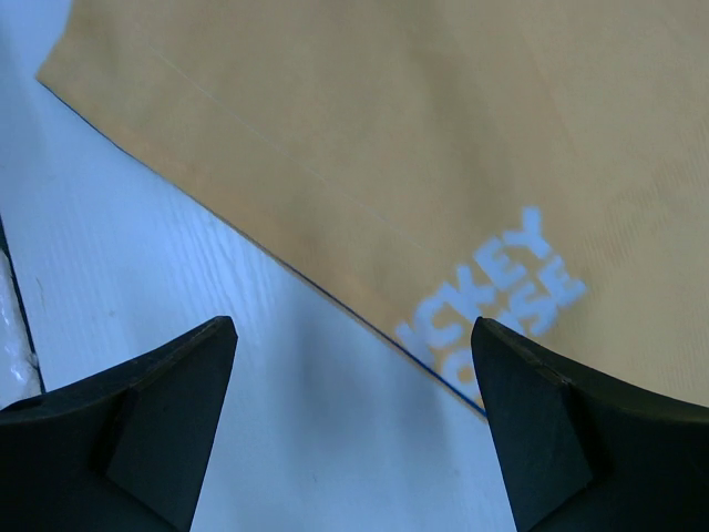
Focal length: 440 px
distance from the point at (311, 248) to the point at (85, 228), in inches? Tell me briefly.
Answer: That's roughly 4.4 inches.
Find the distance between the point at (85, 228) and the camera. (Unit: inches) Tell me briefly.
Answer: Looks like 8.4 inches.
How much distance separates the camera from the point at (235, 385), in inches? Tell me briefly.
Answer: Its depth is about 8.7 inches.
Give me the range from the camera to the point at (311, 248). (Unit: inches) Tell me briefly.
Answer: 8.5 inches from the camera.
How much is the distance from the point at (245, 122) to the point at (403, 234), in inches? Tell me briefly.
Answer: Around 3.7 inches.
Give the 3D distance separating the point at (235, 385) and the point at (23, 29). (Unit: inches) Tell me briefly.
Answer: I'd say 7.9 inches.
What distance separates the point at (330, 326) from the camera, in inches? Tell me briefly.
Answer: About 8.7 inches from the camera.
